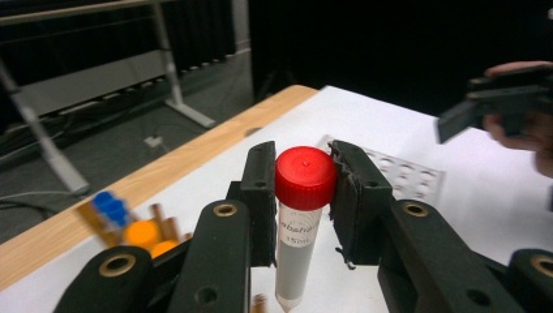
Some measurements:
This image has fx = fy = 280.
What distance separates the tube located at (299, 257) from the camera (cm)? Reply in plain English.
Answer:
The camera sees the tube located at (299, 257) at a depth of 10.8 cm.
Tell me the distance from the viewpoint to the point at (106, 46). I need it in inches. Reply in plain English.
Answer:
The depth of the point at (106, 46) is 71.0 in.
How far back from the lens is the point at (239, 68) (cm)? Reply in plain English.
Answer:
From the lens, the point at (239, 68) is about 252.0 cm away.
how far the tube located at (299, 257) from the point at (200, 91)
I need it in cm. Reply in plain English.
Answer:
In the real scene, the tube located at (299, 257) and the point at (200, 91) are separated by 218.0 cm, point to point.
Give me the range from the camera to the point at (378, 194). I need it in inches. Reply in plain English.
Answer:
Measured from the camera, the point at (378, 194) is 2.8 in away.
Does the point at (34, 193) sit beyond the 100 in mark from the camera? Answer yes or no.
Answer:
no
